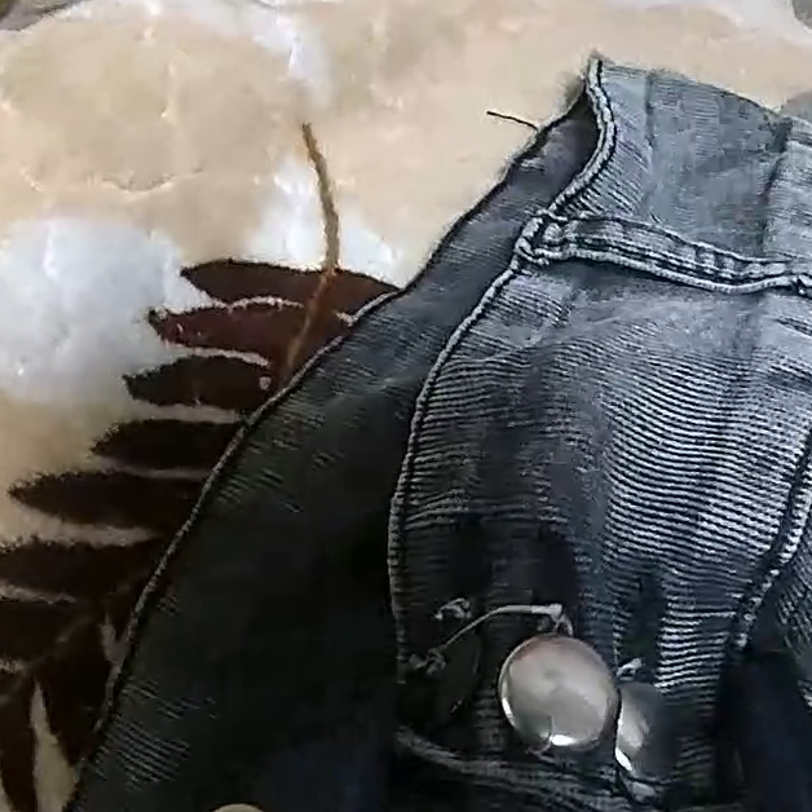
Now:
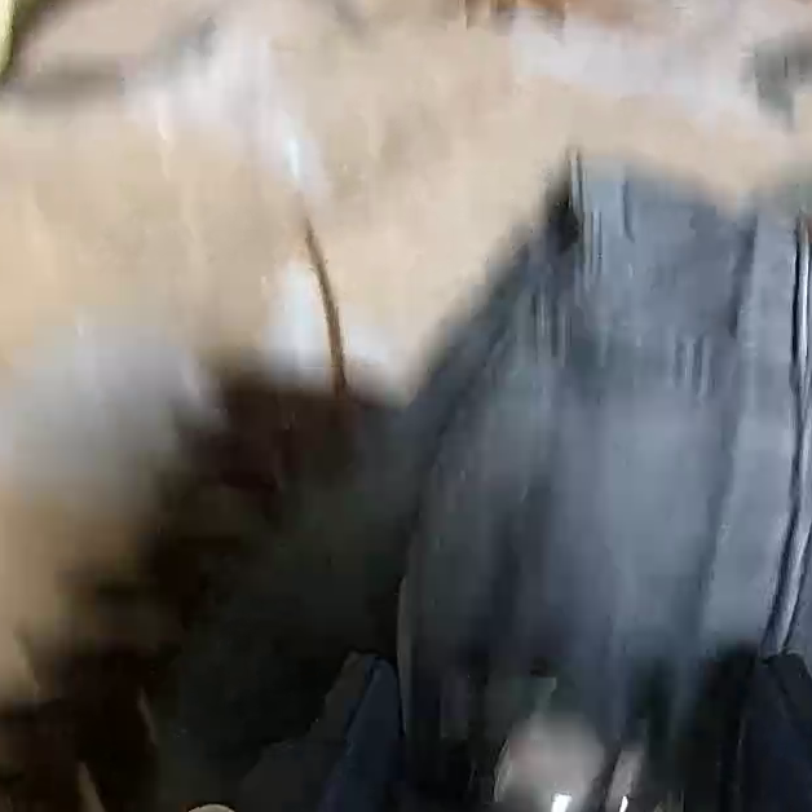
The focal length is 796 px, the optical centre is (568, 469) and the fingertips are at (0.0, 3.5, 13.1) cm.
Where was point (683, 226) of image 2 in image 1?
[710, 124]
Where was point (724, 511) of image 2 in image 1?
[742, 414]
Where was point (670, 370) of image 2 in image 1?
[691, 270]
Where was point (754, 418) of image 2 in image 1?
[780, 321]
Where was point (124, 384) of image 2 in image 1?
[103, 281]
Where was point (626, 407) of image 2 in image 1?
[641, 309]
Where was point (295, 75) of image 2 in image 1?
out of view
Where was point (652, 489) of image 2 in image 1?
[666, 394]
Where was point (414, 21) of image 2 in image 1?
out of view
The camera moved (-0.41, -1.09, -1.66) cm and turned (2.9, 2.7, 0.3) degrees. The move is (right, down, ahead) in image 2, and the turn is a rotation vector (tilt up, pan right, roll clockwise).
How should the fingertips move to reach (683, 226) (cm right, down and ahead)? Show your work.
Match in image 1: (710, 124)
Lens distortion: too large to triangulate
Depth by eye: about 21.9 cm
Right of the camera: about 3.3 cm
Down from the camera: about -7.0 cm
Offset = (right, down, depth) - fingertips = (3.3, -7.0, 21.9) - (0.0, 3.5, 13.1) = (3.3, -10.5, 8.8) cm
Between the fingers? no
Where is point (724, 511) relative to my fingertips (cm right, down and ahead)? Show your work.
Match in image 1: (742, 414)
Lens distortion: small
Without the rotation = (742, 414) rotated by (-2.9, -2.7, -0.3) degrees = (703, 454)
Disparity in y = 454 - 511 = -57 px
Pixels from centre = 454 - 469 = -15 px
Depth = (focal length * move down - pixels from centre * move ahead) / disparity = (796 * (-1.09) - (-15) * (-1.66)) / (-57) = (-867.64 - 24.9) / (-57) = -892.54 / (-57) = 15.7 cm
Right of the camera = (x - centre x) * depth / focal length = (724 - 568) * 15.7 / 796 = 3.1 cm
Down from the camera = (y - centre y) * depth / focal length = (511 - 469) * 15.7 / 796 = 0.8 cm
Offset = (right, down, depth) - fingertips = (3.1, 0.8, 15.7) - (0.0, 3.5, 13.1) = (3.1, -2.7, 2.6) cm
Between the fingers? no
